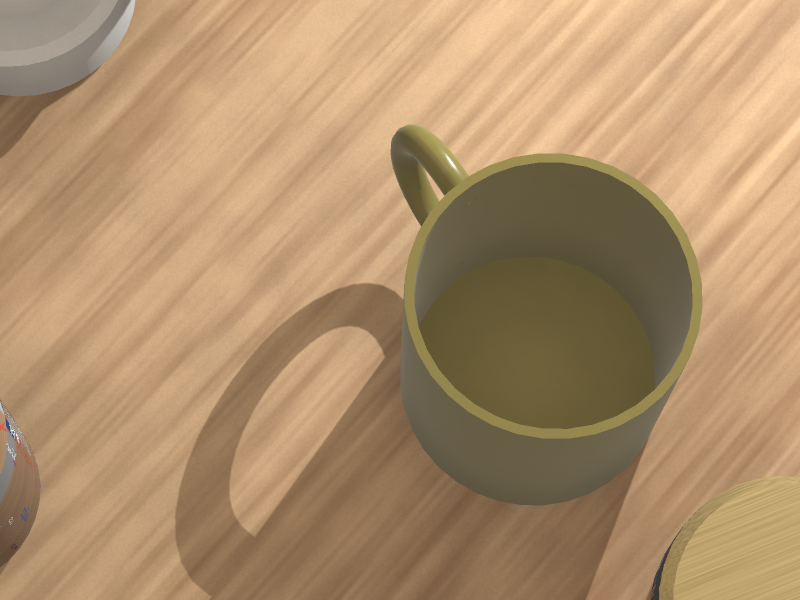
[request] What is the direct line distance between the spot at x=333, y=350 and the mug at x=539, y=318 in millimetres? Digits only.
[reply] 72
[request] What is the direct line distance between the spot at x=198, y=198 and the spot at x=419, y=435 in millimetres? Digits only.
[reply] 117
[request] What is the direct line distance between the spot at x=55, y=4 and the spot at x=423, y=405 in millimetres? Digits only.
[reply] 194
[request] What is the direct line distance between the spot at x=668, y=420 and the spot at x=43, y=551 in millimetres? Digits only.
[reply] 216
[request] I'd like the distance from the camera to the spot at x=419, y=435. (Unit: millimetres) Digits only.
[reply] 752
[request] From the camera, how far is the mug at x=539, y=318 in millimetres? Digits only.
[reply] 770
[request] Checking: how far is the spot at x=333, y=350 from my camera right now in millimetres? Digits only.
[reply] 770
